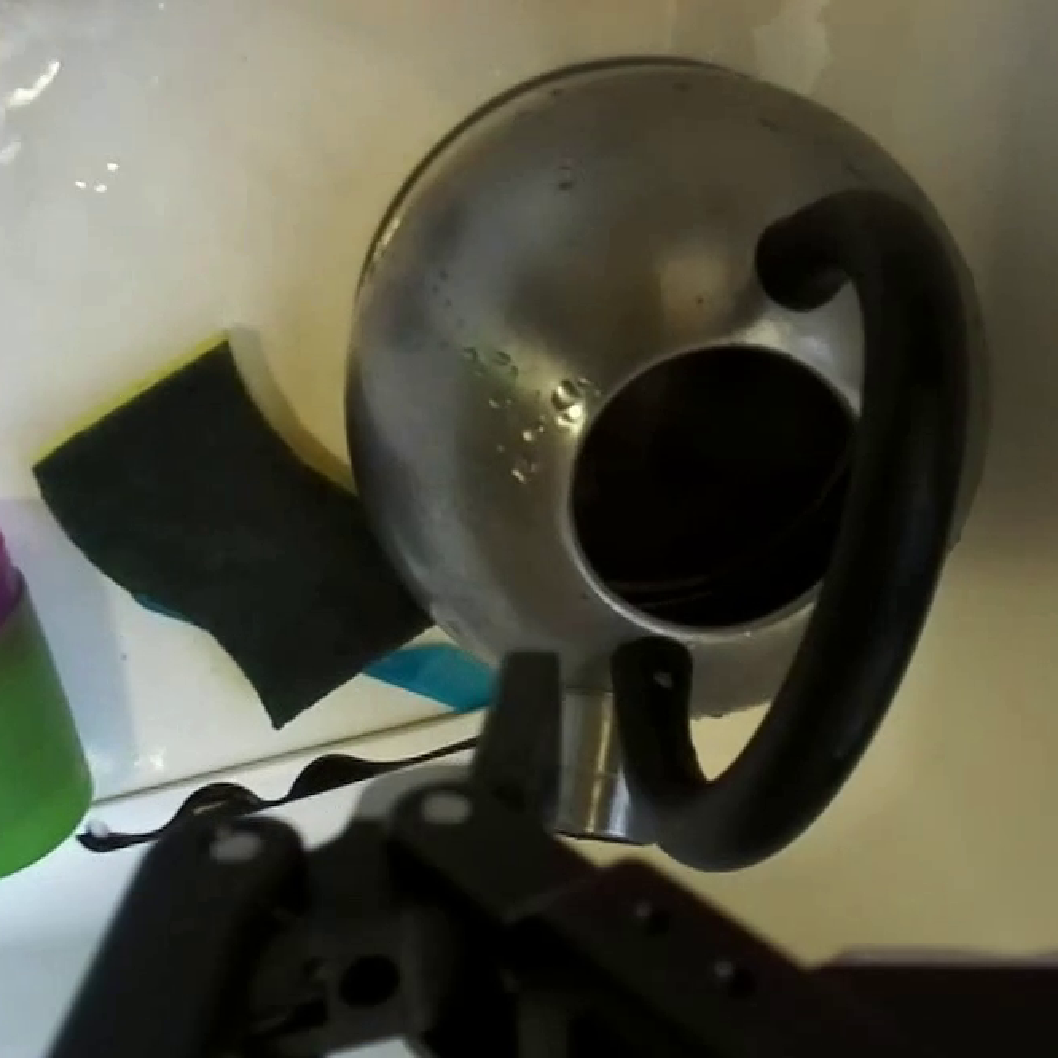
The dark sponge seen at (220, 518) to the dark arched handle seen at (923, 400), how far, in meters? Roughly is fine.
approx. 0.26 meters

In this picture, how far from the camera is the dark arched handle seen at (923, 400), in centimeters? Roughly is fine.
approx. 18 centimeters

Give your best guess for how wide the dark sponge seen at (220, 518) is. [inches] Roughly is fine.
approx. 3 inches

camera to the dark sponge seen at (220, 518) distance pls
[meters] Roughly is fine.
approx. 0.37 meters

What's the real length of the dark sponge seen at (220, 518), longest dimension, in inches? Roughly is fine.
approx. 4 inches

